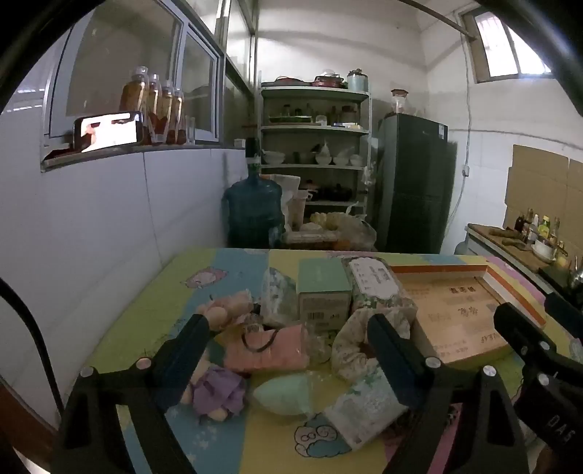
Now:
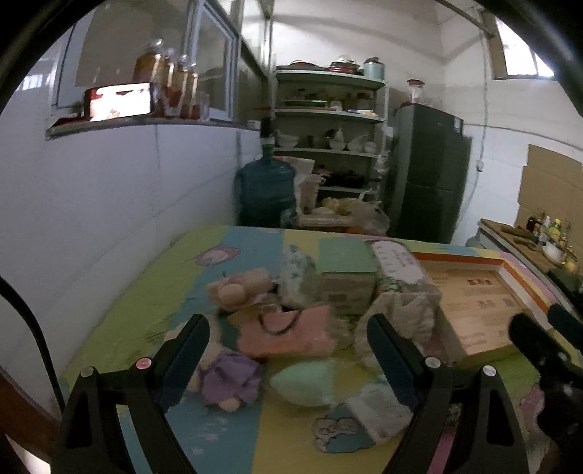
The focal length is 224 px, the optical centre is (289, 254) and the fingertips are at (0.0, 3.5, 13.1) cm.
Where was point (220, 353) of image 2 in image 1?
[208, 368]
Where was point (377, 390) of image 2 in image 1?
[350, 400]
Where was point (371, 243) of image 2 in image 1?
[349, 261]
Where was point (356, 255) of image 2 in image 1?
[332, 274]
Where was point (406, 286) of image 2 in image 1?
[380, 302]
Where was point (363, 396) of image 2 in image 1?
[337, 406]
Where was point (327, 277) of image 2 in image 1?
[303, 297]
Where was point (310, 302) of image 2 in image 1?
[289, 321]
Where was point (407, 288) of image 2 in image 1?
[381, 304]
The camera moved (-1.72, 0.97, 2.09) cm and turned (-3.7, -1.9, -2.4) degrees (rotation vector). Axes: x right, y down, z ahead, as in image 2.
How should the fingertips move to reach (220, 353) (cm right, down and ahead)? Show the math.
Match in image 1: (208, 368)
Lens distortion: too large to triangulate
Depth by eye ≈ 18.6 cm
Right of the camera ≈ -6.4 cm
Down from the camera ≈ 9.1 cm
Offset = (right, down, depth) - fingertips = (-6.4, 9.1, 18.6) - (0.0, 3.5, 13.1) = (-6.4, 5.6, 5.5) cm
If I closed now, would that point be between the fingertips? no
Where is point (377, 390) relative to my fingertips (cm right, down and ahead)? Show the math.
Match in image 1: (350, 400)
Lens distortion: too large to triangulate
Depth by eye ≈ 15.2 cm
Right of the camera ≈ 7.4 cm
Down from the camera ≈ 11.4 cm
Offset = (right, down, depth) - fingertips = (7.4, 11.4, 15.2) - (0.0, 3.5, 13.1) = (7.4, 7.9, 2.1) cm
If I closed now, would that point be between the fingertips? no
